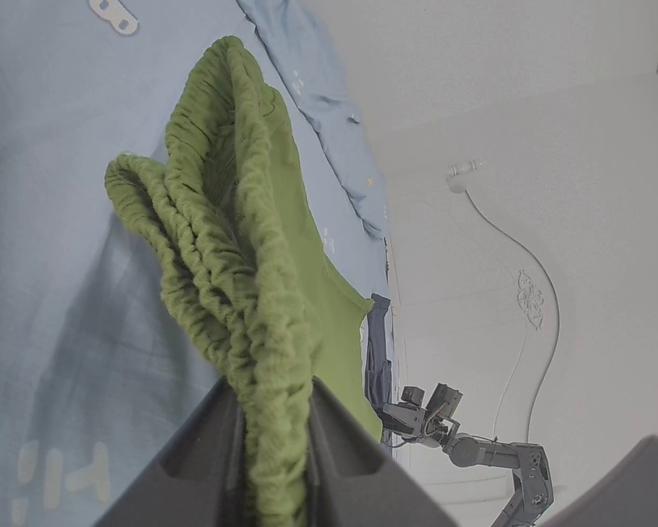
(1) what depth is the surface at 160,117 at
Answer in m.
Solution: 0.14
(2) distance from camera to the surface at 443,145? Answer in m.
Solution: 1.48
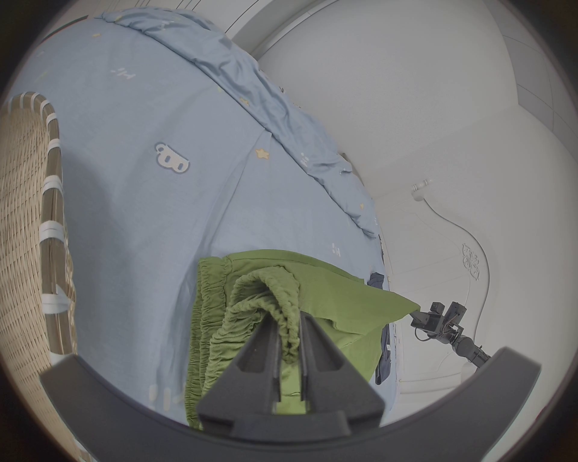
(3) what depth is the surface at 309,246 at
Answer in m.
Solution: 0.32
(4) distance from camera to the surface at 145,208? Answer in m.
Solution: 0.12
